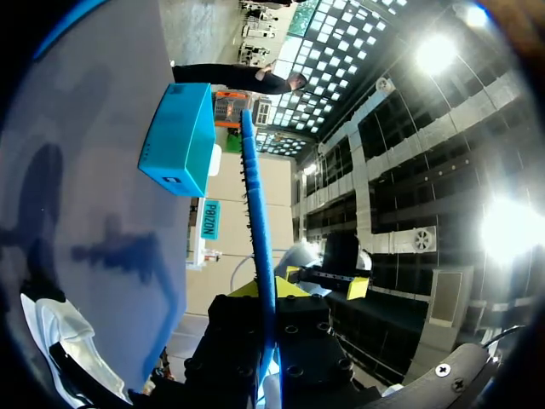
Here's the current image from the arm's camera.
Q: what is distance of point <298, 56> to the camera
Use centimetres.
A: 408.7 centimetres
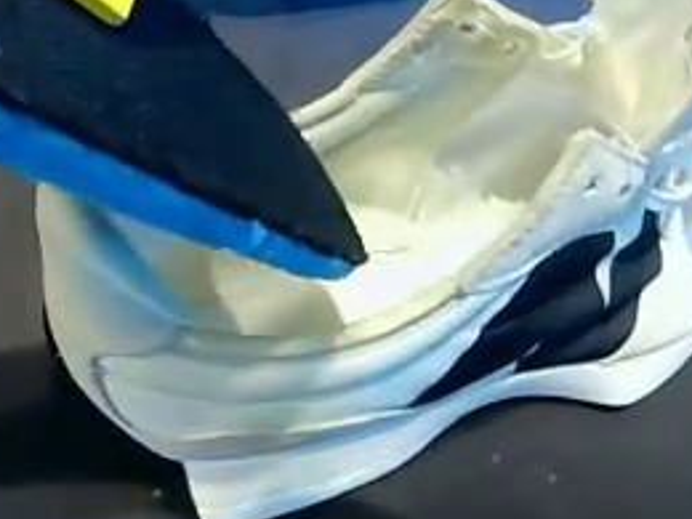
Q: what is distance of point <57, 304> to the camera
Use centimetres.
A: 10.7 centimetres
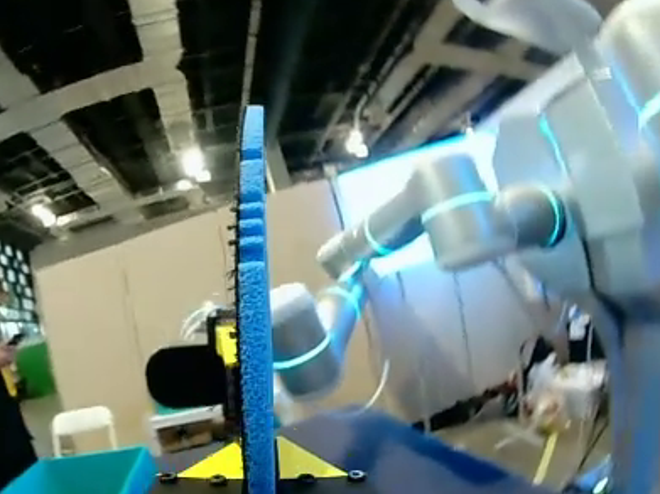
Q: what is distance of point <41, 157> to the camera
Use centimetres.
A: 447.9 centimetres
